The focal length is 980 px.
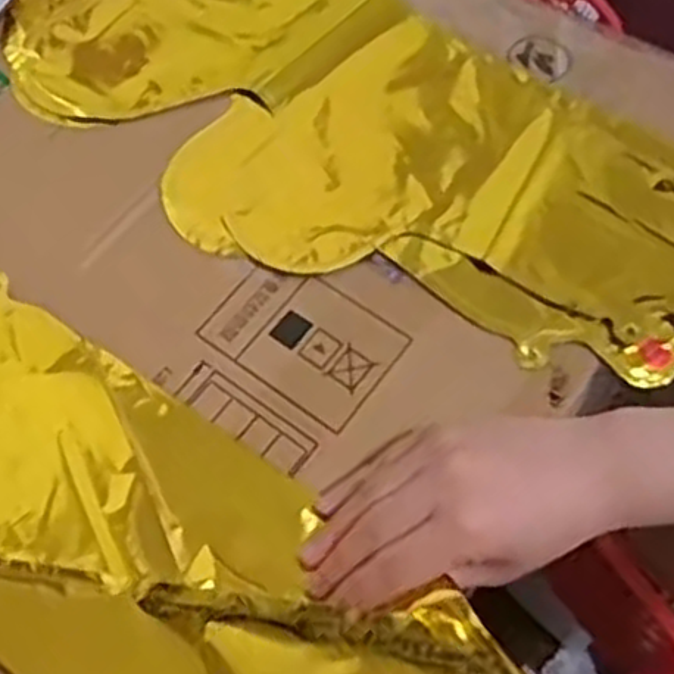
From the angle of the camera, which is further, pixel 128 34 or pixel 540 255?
pixel 128 34

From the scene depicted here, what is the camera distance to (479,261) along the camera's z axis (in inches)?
20.40

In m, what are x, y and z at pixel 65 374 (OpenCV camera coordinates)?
(-0.135, 0.019, 0.476)

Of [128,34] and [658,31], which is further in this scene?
[658,31]

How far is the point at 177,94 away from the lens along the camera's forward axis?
0.579m

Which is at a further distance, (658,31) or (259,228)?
(658,31)

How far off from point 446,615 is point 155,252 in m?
0.239

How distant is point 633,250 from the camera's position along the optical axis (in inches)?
20.64

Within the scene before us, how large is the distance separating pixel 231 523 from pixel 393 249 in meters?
0.170

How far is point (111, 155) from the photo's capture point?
1.807 feet

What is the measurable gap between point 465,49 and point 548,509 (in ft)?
0.992

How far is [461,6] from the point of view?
616 millimetres

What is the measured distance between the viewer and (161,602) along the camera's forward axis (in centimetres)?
42.8

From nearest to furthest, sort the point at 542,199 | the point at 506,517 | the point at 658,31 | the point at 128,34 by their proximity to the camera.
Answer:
the point at 506,517
the point at 542,199
the point at 128,34
the point at 658,31

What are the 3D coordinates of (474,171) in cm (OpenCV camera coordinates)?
(7.6, -9.2, 54.6)

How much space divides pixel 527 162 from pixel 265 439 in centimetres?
21.8

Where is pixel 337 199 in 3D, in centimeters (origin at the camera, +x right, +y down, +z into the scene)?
(0.0, -7.4, 52.5)

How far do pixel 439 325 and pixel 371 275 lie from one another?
0.143 feet

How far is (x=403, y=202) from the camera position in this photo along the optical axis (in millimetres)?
533

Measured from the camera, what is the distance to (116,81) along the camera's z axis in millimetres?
581

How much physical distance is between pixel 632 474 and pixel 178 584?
0.198 meters

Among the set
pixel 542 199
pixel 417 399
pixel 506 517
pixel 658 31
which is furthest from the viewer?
pixel 658 31

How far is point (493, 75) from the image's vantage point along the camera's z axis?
58.4cm
